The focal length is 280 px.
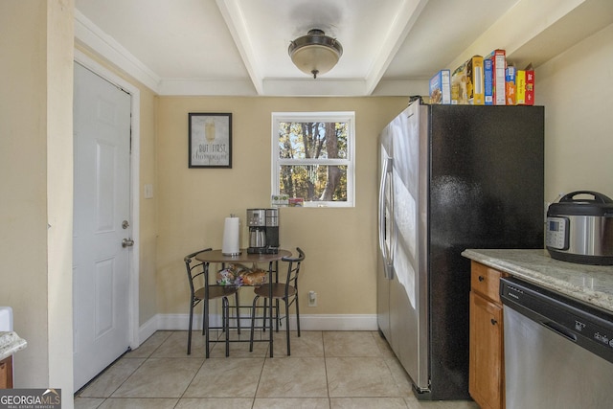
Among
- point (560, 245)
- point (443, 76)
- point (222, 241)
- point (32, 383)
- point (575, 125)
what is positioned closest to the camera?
point (32, 383)

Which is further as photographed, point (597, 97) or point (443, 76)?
point (443, 76)

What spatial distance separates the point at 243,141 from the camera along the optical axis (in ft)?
8.78

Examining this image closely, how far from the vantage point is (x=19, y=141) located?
0.98 meters

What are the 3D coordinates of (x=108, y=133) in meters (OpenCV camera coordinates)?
(-1.47, -0.53, 2.06)

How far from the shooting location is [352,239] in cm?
267

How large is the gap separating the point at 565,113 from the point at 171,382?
2.97 meters

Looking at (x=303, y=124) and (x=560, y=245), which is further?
(x=303, y=124)

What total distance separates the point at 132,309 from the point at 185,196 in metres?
1.06

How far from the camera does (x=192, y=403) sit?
169cm

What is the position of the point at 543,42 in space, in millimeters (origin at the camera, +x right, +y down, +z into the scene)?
(1287, -879, 1509)

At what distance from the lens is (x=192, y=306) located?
90.6 inches

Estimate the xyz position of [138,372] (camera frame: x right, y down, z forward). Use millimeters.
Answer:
(-1218, 1215, 2014)

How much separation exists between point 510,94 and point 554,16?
0.43 metres

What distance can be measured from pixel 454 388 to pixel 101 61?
3179 millimetres

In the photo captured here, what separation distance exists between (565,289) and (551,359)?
29cm

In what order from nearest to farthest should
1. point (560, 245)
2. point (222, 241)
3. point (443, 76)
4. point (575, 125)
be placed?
1. point (560, 245)
2. point (575, 125)
3. point (443, 76)
4. point (222, 241)

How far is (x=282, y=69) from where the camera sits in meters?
2.44

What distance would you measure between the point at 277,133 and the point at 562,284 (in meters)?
2.34

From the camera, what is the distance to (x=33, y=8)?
980 mm

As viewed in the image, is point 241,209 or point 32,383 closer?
point 32,383

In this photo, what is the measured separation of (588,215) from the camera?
1.16 m

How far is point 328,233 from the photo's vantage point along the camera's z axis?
2.68 m
